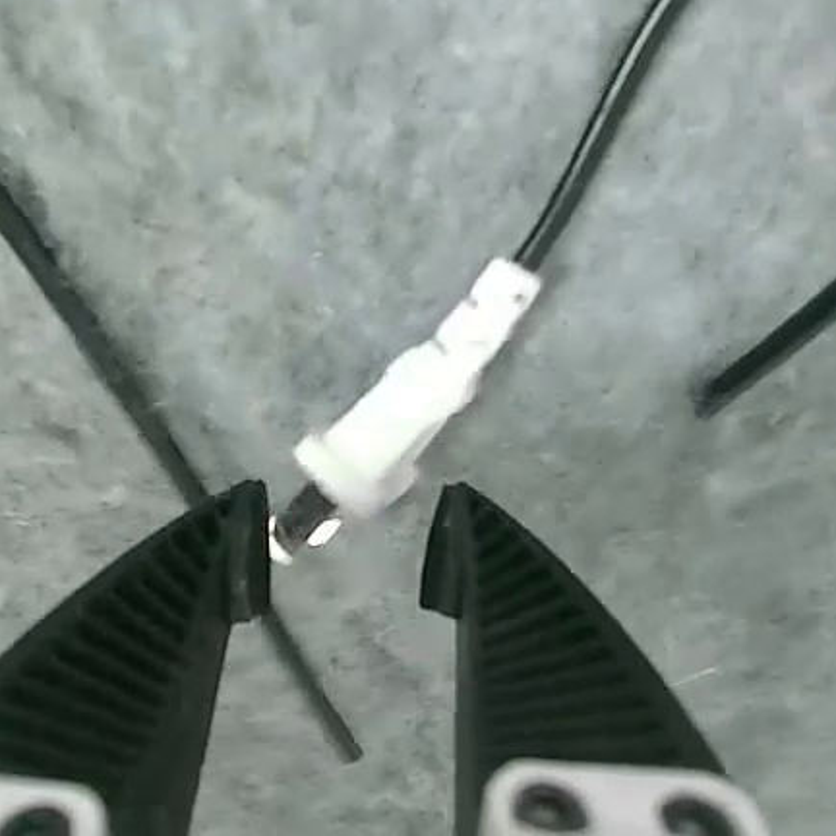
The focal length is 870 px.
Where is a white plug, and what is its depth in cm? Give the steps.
Pixel: (364, 459)
Opposite edges: (324, 493), (539, 291)
Span in pixels = √((539 - 324)² + (493 - 291)²) = 295 px
True span ≈ 4.5 cm
Depth = focal length · true span / span in pixels = 870 · 4.5 / 295 = 13.3 cm
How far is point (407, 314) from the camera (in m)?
0.131
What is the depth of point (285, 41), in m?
0.115
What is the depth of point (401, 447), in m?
0.135
